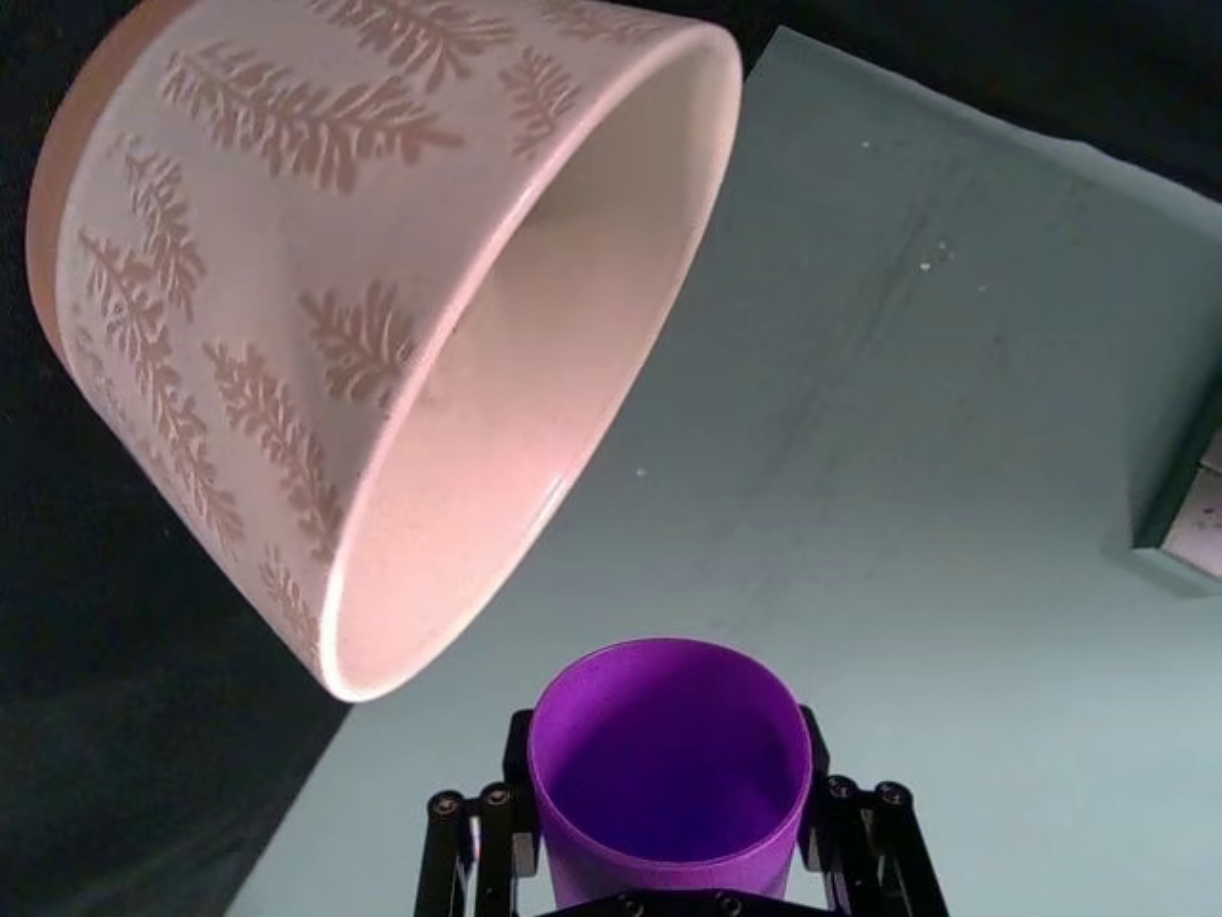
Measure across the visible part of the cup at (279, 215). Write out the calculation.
Real size ≈ 13.2 cm
Edge pixels: (71, 93), (614, 413)
Size in the image = √((614 - 71)² + (413 - 93)²) = 630 px
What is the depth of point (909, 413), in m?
0.71
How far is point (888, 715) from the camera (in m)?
0.68
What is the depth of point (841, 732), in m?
0.68
